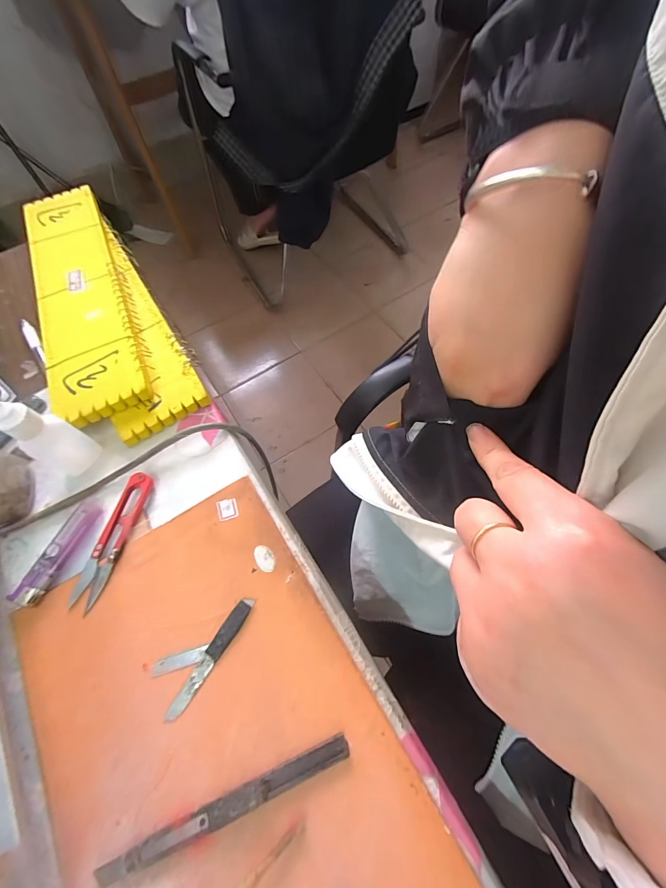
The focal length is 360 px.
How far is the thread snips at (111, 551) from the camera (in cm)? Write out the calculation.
Opposite edges: (142, 472), (73, 605)
True size ~ 11.2 cm
Apparent size = sqrt((142 - 73)**2 + (605 - 472)**2) = 150 px
Depth = focal length * true size / apparent size = 360 * 11.2 / 150 = 26.9 cm
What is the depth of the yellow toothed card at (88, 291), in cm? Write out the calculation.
Opposite edges: (53, 196), (108, 418)
True size ~ 23.6 cm
Apparent size = sqrt((108 - 53)**2 + (418 - 196)**2) = 229 px
Depth = focal length * true size / apparent size = 360 * 23.6 / 229 = 37.1 cm
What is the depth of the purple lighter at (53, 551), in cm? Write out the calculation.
Opposite edges: (98, 501), (16, 608)
True size ~ 10.0 cm
Apparent size = sqrt((98 - 16)**2 + (608 - 501)**2) = 135 px
Depth = focal length * true size / apparent size = 360 * 10.0 / 135 = 26.7 cm
